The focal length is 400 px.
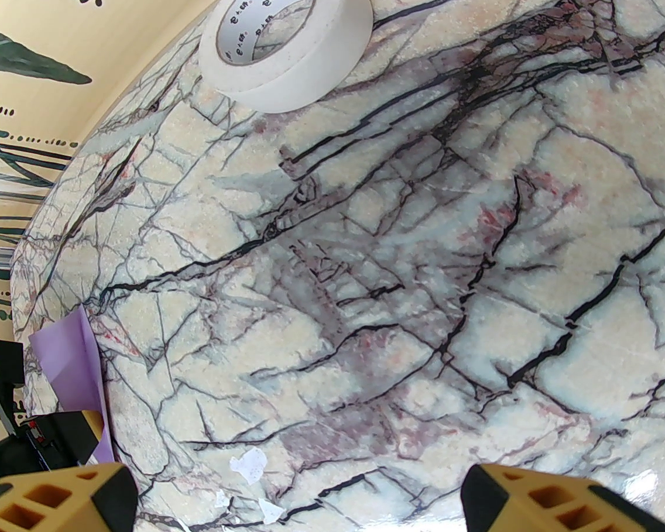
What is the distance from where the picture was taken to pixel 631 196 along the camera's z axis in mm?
134

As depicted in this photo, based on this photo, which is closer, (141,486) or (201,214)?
(201,214)

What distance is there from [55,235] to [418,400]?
1.592 feet

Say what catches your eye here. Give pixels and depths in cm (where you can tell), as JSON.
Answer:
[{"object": "white tape roll", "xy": [284, 37]}, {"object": "plane", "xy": [73, 364], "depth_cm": 33.4}]

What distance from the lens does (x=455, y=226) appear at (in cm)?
17.8

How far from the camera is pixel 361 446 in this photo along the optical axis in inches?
7.62

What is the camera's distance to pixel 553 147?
0.507ft

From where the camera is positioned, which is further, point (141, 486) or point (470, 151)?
point (141, 486)

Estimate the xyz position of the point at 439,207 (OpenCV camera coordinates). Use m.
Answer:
(0.052, -0.028, 0.183)

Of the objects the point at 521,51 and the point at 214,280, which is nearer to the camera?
the point at 521,51

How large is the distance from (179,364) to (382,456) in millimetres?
164

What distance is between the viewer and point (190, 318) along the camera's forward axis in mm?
266

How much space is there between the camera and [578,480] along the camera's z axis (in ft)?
0.21

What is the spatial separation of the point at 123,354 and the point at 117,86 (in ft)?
1.00

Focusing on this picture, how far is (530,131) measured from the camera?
0.16 metres

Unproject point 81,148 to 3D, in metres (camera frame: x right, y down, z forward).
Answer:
(-0.314, -0.150, 0.403)

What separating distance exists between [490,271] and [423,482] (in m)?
0.11

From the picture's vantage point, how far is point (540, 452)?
0.481 ft
